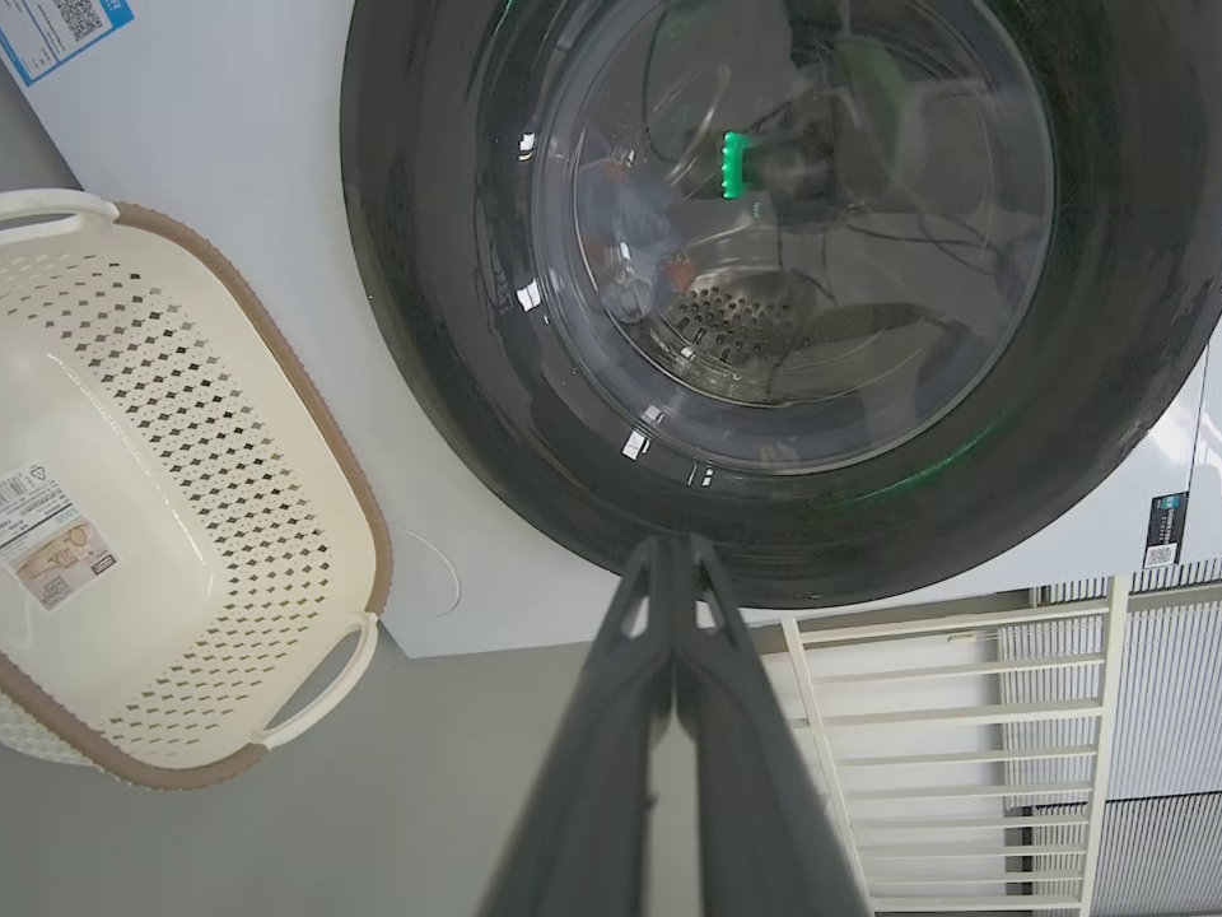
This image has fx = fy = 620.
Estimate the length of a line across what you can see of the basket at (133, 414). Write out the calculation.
True size ≈ 28.9 cm
Edges: (133, 206), (133, 781)
Size in the image = 781 - 206 = 575 px
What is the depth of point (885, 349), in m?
0.39
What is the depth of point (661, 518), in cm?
41.0
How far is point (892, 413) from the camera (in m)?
0.39
